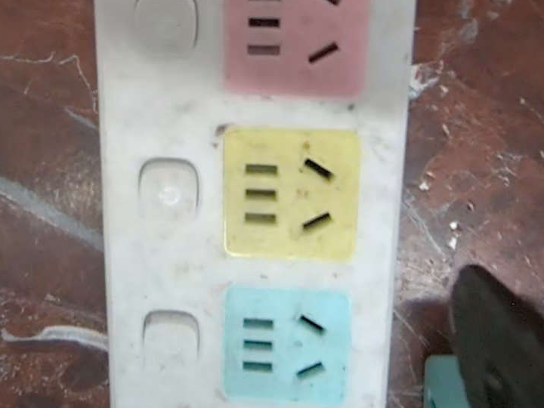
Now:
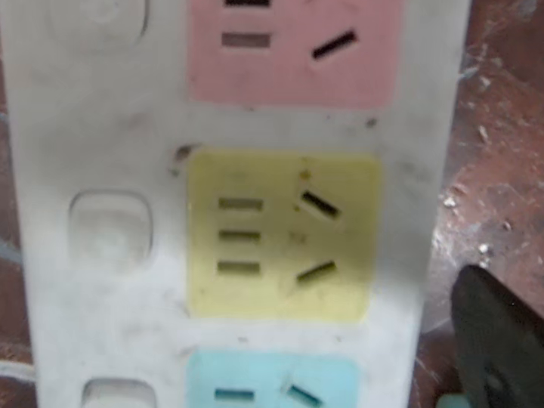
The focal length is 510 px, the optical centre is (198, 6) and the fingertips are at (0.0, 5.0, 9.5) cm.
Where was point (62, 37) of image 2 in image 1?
[140, 48]
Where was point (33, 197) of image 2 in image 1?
[114, 164]
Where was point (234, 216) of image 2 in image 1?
[257, 178]
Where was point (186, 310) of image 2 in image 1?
[222, 252]
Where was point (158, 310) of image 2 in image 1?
[202, 252]
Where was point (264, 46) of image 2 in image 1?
[275, 54]
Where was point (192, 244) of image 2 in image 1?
[226, 199]
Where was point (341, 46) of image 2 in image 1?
[327, 53]
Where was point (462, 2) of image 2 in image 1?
[408, 23]
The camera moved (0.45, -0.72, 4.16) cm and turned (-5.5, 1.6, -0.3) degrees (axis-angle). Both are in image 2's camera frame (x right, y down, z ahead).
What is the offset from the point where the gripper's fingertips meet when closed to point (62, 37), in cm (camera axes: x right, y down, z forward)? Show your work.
Same point in image 1: (140, 48)
Lens distortion: small
Corrected for the turn = (140, 48) rotated by (5.5, -1.6, 0.3) degrees = (126, -1)
Parallax in x = 126 - 62 = 64 px
Pixels from centre = 126 - 198 = -72 px
Depth = (focal length * move right - pixels from centre * move ahead) / parallax = (510 * 0.45 - (-72) * 4.16) / 64 = (229.5 - (-299.52)) / 64 = 529.02 / 64 = 8.3 cm
Right of the camera = (x - centre x) * depth / focal length = (62 - 198) * 8.3 / 510 = -2.2 cm
Down from the camera = (y - centre y) * depth / focal length = (37 - 6) * 8.3 / 510 = 0.5 cm
Offset = (right, down, depth) - fingertips = (-2.2, 0.5, 8.3) - (0.0, 5.0, 9.5) = (-2.2, -4.5, -1.2) cm
Between the fingers? no
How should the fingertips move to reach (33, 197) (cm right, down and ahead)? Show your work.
Same point in image 1: (114, 164)
Lens distortion: small
Corrected for the turn = (114, 164) rotated by (5.5, -1.6, 0.3) degrees = (101, 112)
Parallax in y = 112 - 197 = -85 px
Pixels from centre = 112 - 6 = 106 px
Depth = (focal length * move down - pixels from centre * move ahead) / parallax = (510 * (-0.72) - 106 * 4.16) / (-85) = (-367.2 - 440.96) / (-85) = -808.16 / (-85) = 9.5 cm
Right of the camera: about -3.1 cm
Down from the camera: about 3.3 cm
Offset = (right, down, depth) - fingertips = (-3.1, 3.3, 9.5) - (0.0, 5.0, 9.5) = (-3.1, -1.7, 0.0) cm
Between the fingers? maybe
